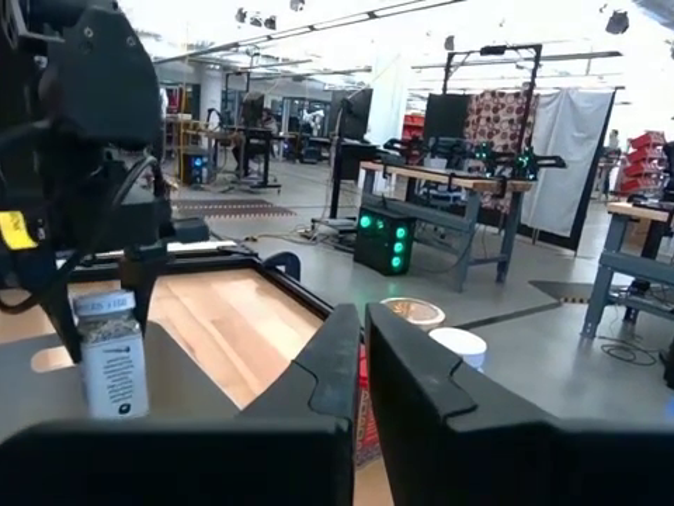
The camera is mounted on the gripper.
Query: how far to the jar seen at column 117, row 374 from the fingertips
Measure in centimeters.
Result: approximately 28.4 cm
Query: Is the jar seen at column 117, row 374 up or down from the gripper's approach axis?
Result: down
